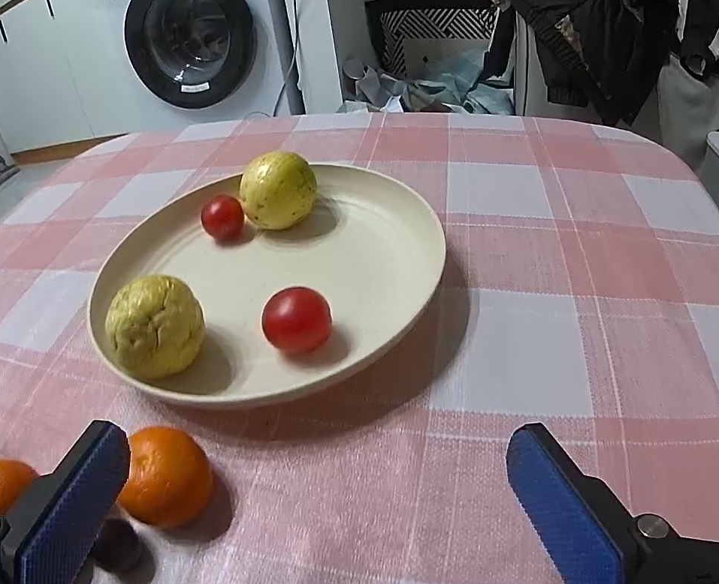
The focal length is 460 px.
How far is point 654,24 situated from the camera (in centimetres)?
72.7

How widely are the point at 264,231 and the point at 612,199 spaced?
0.244 m

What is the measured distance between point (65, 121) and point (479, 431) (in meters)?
2.120

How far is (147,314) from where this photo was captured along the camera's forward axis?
0.580 feet

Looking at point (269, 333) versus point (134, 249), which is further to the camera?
point (134, 249)

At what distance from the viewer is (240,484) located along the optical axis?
6.50 inches

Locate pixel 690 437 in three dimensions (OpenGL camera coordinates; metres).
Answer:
(0.144, -0.060, -0.153)

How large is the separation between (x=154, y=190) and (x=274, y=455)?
291mm

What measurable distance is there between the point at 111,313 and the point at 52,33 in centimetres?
190.2

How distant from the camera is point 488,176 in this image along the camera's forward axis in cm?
32.2

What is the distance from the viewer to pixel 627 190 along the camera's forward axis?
29.7cm

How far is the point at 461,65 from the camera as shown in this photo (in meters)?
1.523

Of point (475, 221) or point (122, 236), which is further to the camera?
point (122, 236)

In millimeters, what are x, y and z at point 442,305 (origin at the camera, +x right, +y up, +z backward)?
(42, -7, -229)

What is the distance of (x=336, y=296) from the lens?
237 millimetres

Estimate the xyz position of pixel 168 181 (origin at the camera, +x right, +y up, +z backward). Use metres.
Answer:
(-0.170, 0.101, -0.382)

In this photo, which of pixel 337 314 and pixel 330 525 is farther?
pixel 337 314

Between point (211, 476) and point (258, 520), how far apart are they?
0.024 metres

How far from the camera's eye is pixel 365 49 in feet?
4.721

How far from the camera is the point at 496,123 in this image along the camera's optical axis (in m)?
0.397

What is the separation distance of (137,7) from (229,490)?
4.875ft

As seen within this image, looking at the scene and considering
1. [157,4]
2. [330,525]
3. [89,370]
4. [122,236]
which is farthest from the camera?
[157,4]

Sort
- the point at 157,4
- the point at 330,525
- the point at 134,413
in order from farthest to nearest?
the point at 157,4
the point at 134,413
the point at 330,525
